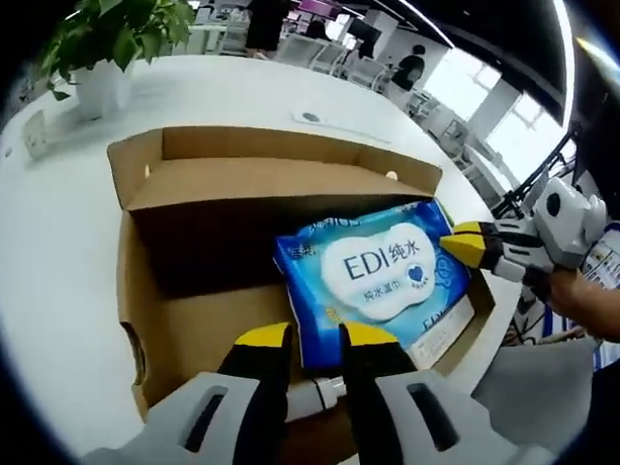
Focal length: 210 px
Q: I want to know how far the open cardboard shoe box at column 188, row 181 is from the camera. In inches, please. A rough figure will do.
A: 5 in
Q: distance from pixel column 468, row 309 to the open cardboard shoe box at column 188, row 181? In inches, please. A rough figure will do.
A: 11 in
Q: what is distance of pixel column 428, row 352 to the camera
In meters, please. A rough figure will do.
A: 0.13 m
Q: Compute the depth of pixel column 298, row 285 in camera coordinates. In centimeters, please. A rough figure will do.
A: 14 cm
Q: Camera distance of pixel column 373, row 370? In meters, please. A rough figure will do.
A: 0.07 m
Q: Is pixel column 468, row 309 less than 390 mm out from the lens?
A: yes
